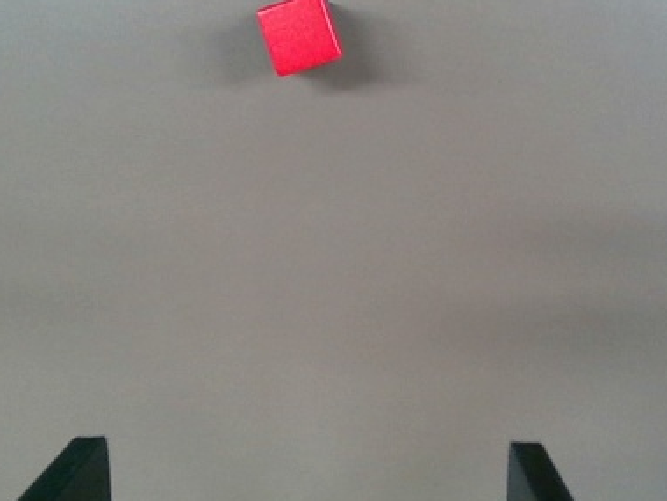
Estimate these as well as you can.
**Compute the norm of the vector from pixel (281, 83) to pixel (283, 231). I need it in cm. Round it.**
about 13 cm

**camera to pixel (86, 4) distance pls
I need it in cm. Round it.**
about 57 cm

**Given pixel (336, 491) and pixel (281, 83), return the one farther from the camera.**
pixel (336, 491)

